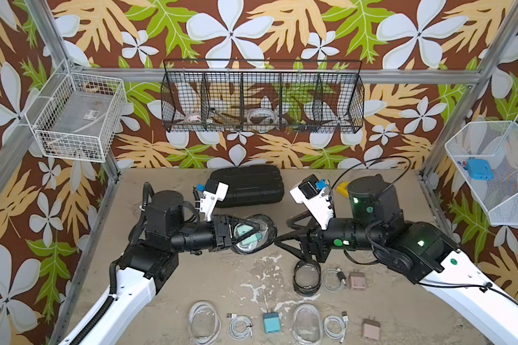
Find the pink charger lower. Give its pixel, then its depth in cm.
(371, 327), 85.5 cm
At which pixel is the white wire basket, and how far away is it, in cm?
(79, 117), 87.0 cm
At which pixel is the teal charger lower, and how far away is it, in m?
(272, 321), 0.864 m
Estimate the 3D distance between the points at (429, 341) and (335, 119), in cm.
72.5
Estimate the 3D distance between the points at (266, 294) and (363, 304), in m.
0.272
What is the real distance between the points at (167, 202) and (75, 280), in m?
0.634
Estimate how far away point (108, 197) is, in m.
1.224
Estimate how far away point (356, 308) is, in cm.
91.3
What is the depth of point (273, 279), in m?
0.961
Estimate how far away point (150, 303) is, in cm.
54.9
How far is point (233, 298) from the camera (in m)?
0.928
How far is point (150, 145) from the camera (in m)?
1.181
